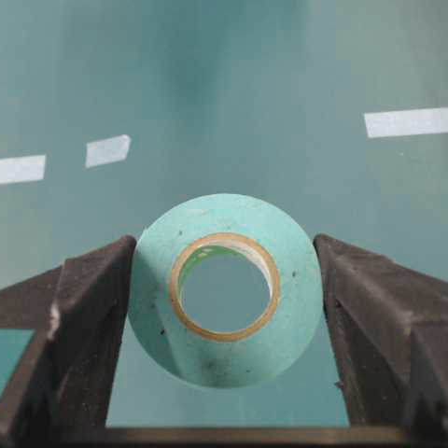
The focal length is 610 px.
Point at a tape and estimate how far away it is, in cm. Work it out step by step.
Location: (207, 226)
Edge pixels: (225, 194), (225, 386)
Apparent size = 386 - 194 = 192 px
Physical size ~ 5.2 cm
Distance from the camera = focal length * physical size / apparent size = 610 * 5.2 / 192 = 16.5 cm
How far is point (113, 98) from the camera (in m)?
0.385
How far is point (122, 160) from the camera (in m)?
0.361
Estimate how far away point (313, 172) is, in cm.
34.5
